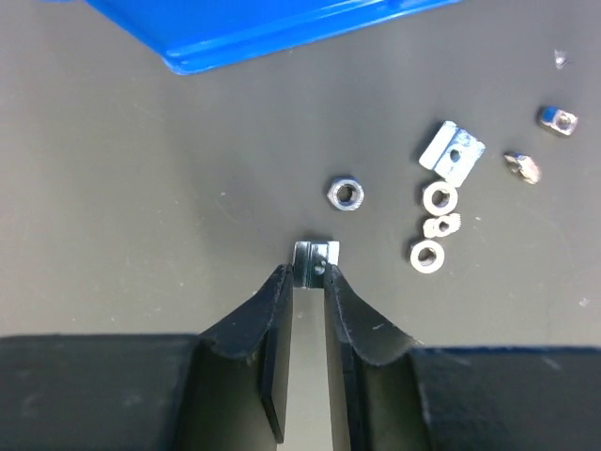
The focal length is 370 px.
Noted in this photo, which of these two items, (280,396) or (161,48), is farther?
(161,48)

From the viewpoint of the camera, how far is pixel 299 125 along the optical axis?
0.476 feet

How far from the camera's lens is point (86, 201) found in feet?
0.48

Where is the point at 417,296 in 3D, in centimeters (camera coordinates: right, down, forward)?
(5.0, 3.1, 16.2)

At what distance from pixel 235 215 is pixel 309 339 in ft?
0.21

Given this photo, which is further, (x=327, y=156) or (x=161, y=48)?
(x=327, y=156)

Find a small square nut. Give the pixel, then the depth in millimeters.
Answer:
[316,256], 152 millimeters

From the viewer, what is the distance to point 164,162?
0.14m

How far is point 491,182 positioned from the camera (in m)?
0.15

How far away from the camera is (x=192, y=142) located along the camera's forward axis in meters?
0.14

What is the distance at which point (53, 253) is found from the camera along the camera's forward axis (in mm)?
151

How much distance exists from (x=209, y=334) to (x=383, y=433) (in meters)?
0.05

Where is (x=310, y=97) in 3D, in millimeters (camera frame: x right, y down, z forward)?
(2, -50, 143)

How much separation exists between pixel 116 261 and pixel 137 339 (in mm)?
134

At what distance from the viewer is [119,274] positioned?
154mm

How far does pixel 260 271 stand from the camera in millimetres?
156

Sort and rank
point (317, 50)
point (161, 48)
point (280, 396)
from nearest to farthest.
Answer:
point (280, 396) → point (161, 48) → point (317, 50)

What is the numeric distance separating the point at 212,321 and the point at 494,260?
0.13 m
